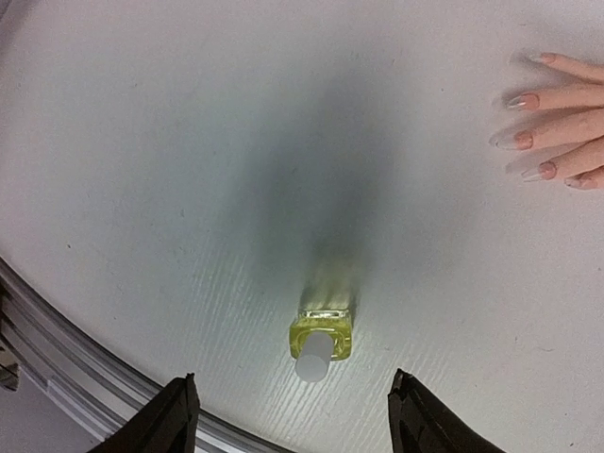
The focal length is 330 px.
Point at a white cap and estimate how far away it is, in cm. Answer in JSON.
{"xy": [313, 360], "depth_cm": 13.6}
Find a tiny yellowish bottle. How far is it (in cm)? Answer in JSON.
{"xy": [322, 327], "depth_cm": 16.9}
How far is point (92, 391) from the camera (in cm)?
21.2
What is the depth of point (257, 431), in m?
0.202
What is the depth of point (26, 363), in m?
0.223
